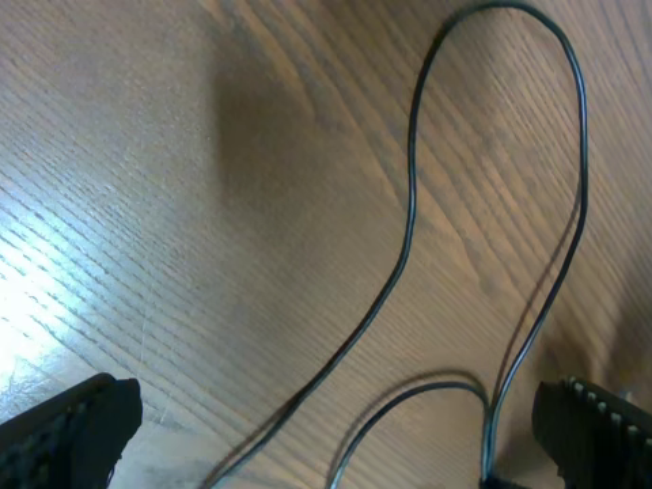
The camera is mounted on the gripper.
Input: Depth of the spot at (635, 55) from the viewer?
Output: I'd say 30.8cm.
Input: how much further back is the spot at (257, 277) compared to the spot at (12, 427)
Output: That's about 18.3cm.
Input: Check whether the distance from the camera to the spot at (21, 450) is below 10cm. Return a boolean.
Output: true
Input: Quick check: how far is the spot at (635, 55) from the spot at (276, 116)?
Output: Roughly 26.8cm in a straight line.
Input: Looking at this photo, is the spot at (276, 116) or the spot at (591, 304) farther from where the picture was taken?
Output: My answer is the spot at (591, 304).
Input: how far the spot at (257, 277) from the spot at (591, 304)
Output: Approximately 27.0cm.
